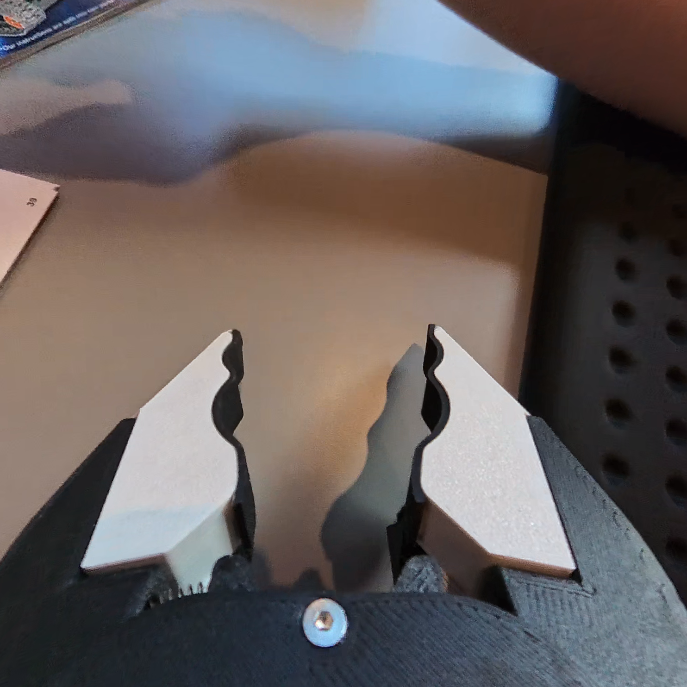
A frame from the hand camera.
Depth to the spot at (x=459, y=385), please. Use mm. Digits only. 100
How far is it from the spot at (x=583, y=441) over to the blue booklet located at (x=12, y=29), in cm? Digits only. 32.2
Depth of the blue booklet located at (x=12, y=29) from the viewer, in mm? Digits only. 191
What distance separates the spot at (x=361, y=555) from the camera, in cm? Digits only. 13.2
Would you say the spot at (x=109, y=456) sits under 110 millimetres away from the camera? Yes
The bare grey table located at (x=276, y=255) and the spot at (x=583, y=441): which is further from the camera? bare grey table located at (x=276, y=255)
